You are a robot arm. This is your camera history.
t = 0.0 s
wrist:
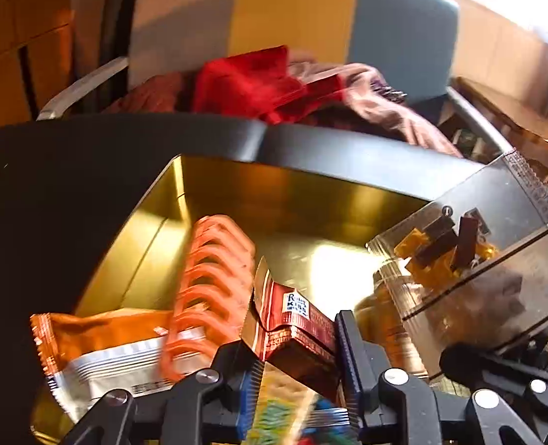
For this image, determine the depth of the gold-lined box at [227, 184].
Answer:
About 30.4 cm from the camera.
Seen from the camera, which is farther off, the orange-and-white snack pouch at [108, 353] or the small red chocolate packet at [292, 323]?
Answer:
The orange-and-white snack pouch sits farther back.
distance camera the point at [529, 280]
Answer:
Estimated at 9.1 cm.
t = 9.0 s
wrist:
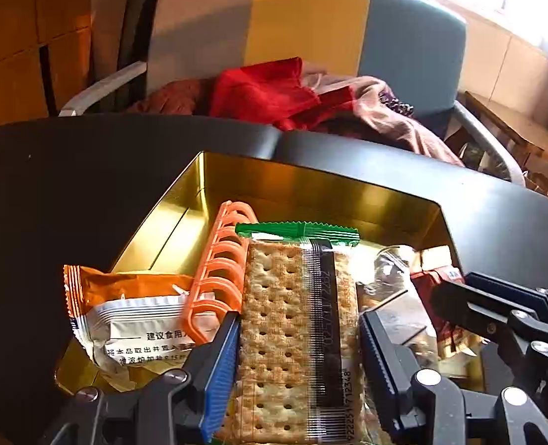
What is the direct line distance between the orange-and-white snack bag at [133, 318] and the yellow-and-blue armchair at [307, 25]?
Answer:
Straight line: 99.8 cm.
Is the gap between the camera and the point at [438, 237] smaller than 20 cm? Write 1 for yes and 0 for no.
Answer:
0
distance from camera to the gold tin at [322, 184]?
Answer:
Around 32.4 cm.
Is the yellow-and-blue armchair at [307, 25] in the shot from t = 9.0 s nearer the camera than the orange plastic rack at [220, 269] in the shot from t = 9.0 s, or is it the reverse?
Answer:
The orange plastic rack.
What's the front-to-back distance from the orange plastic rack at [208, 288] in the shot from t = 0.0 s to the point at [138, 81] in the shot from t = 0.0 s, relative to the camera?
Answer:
It's 76.5 cm deeper.
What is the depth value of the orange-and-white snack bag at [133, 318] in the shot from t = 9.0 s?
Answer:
Around 15.7 cm.
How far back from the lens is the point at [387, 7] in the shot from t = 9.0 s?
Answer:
Looks like 78.4 cm.
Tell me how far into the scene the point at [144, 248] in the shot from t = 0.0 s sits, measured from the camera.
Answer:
It's 25.2 cm away.
